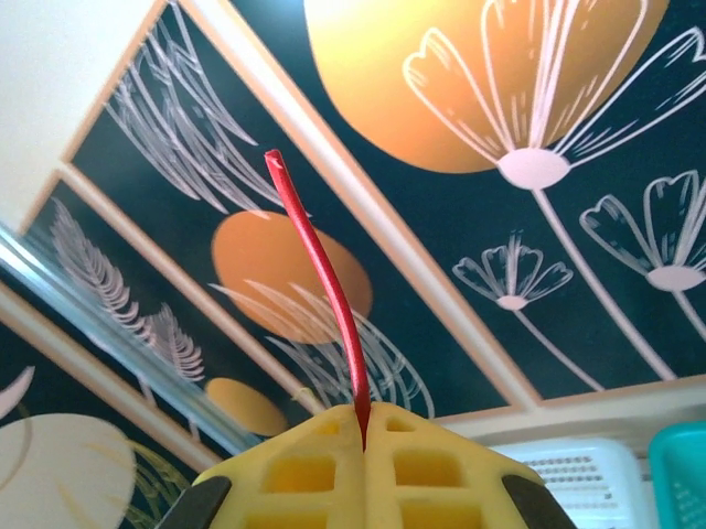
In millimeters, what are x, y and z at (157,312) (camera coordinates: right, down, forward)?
(-336, 74, 746)

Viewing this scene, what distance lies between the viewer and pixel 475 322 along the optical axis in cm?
51.5

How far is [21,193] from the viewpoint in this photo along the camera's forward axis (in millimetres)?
661

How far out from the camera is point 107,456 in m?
0.753

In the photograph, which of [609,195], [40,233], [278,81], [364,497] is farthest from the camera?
[40,233]

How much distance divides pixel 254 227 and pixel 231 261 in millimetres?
82

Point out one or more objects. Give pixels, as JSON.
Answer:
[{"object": "red cable", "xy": [322, 270]}]

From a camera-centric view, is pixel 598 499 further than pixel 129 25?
Yes

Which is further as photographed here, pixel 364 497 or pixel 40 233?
pixel 40 233

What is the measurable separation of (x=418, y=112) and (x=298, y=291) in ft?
0.967

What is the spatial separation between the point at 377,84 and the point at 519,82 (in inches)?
4.61

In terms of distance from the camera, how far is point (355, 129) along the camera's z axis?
0.415m

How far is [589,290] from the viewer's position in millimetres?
437

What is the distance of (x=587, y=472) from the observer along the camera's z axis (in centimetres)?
49.8

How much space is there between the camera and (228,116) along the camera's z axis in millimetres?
453

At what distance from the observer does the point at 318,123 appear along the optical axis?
42.4 centimetres

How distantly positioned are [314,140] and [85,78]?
11.05 inches

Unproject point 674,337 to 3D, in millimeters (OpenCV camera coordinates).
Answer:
(327, 70, 438)
